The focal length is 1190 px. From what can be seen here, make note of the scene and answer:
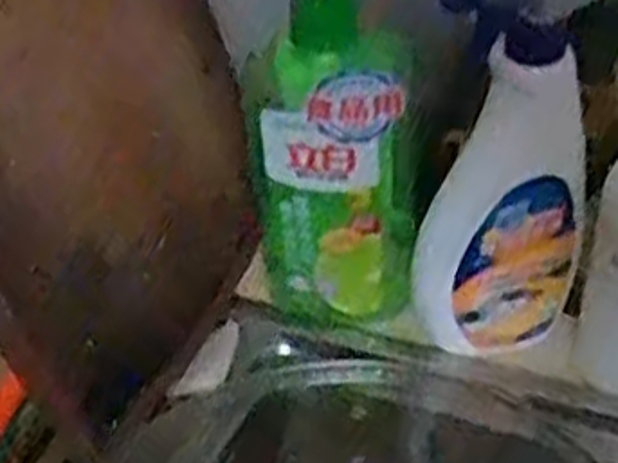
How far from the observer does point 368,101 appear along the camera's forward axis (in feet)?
2.07

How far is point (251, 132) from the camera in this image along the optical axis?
0.68m

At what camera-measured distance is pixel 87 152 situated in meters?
0.69

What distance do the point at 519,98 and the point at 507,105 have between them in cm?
1.0

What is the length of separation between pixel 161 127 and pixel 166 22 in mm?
61

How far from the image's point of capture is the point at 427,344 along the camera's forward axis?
2.398 feet

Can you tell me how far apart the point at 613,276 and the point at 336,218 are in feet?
0.52

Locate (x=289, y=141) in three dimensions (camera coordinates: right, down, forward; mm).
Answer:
(-11, -49, 661)

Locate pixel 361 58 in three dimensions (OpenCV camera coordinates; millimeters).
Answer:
(28, -91, 637)

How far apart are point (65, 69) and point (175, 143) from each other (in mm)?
74

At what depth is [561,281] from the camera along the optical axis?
2.254 ft

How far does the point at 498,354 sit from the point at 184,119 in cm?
23.1

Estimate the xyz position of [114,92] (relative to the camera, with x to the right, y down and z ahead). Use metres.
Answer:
(-0.109, -0.078, 0.674)

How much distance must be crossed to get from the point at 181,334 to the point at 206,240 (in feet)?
0.19

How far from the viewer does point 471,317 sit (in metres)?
0.70

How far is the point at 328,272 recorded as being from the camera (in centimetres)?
71.8

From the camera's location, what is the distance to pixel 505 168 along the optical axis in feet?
2.15

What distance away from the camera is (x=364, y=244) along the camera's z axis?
27.68 inches

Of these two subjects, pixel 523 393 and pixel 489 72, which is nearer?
pixel 489 72

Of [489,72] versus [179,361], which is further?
[179,361]
